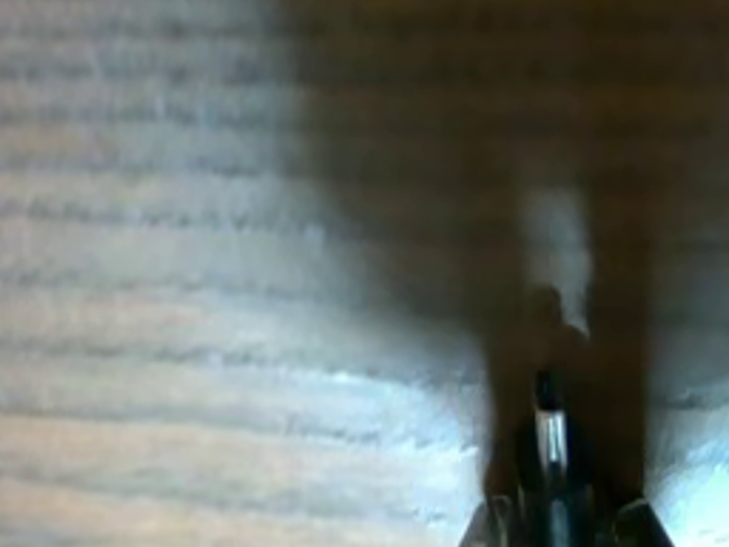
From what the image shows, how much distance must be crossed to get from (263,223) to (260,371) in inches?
0.68

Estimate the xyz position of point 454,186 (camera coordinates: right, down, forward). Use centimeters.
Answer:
(0.7, -0.7, 7.2)

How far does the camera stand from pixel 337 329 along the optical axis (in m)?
0.084

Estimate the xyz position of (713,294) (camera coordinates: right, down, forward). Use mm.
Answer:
(28, 2, 72)

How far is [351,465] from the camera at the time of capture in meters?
0.095

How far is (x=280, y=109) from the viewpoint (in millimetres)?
71

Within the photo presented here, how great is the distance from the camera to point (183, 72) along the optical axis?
0.233 ft

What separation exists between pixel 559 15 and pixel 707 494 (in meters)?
0.051

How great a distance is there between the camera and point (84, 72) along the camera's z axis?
7.3 centimetres

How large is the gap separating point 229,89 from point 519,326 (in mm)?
30

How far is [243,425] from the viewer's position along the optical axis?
0.095 meters

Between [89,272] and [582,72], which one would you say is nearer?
[582,72]

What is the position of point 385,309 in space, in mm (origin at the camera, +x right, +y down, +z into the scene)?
(2, 3, 81)

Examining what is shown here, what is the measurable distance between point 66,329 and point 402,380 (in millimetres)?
31

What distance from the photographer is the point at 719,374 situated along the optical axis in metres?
0.077

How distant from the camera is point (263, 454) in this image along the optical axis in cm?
9.7

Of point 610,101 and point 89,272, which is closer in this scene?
point 610,101

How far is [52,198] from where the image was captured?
3.21 inches
